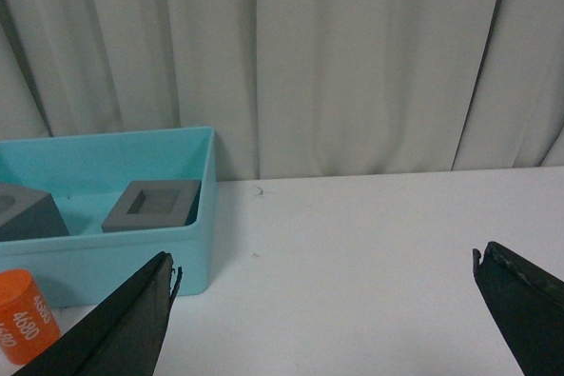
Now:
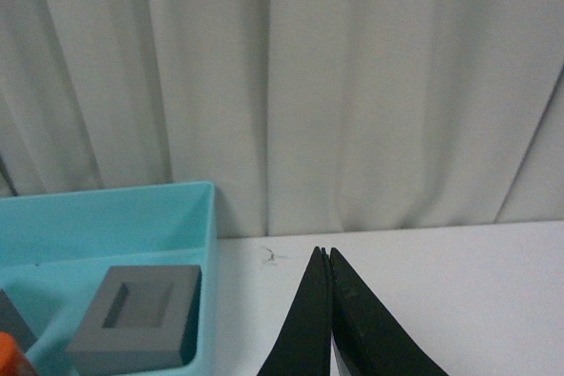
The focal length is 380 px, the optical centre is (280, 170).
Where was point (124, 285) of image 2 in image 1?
[142, 192]
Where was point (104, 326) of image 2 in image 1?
[128, 212]
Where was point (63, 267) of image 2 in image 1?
[90, 199]
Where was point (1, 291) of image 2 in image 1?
[49, 195]
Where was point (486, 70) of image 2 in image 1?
[429, 33]
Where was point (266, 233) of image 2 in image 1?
[258, 177]
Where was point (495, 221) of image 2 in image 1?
[452, 168]
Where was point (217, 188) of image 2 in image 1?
[216, 133]
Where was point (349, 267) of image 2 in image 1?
on the gripper
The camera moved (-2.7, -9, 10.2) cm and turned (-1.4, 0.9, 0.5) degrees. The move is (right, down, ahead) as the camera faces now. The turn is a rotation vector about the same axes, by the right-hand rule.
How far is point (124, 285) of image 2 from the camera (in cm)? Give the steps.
In image 1: (142, 192)
Lens distortion: small
With the camera's turn undone = (142, 192) rotated by (1.4, -0.9, -0.5) degrees = (136, 184)
Shift in y = 184 − 285 = -101 px
Pixels from centre = 184 − 170 = 14 px
Depth = (focal length × move down − pixels from centre × move ahead) ÷ shift = (380 × (-9) − 14 × 10.2) ÷ (-101) = (-3420 − 142.8) ÷ (-101) = -3562.8 ÷ (-101) = 35.3 cm
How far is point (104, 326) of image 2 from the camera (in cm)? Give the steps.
In image 1: (128, 212)
Lens distortion: small
With the camera's turn undone = (128, 212) rotated by (1.4, -0.9, -0.5) degrees = (122, 204)
Shift in y = 204 − 326 = -122 px
Pixels from centre = 204 − 170 = 34 px
Depth = (focal length × move down − pixels from centre × move ahead) ÷ shift = (380 × (-9) − 34 × 10.2) ÷ (-122) = (-3420 − 346.8) ÷ (-122) = -3766.8 ÷ (-122) = 30.9 cm
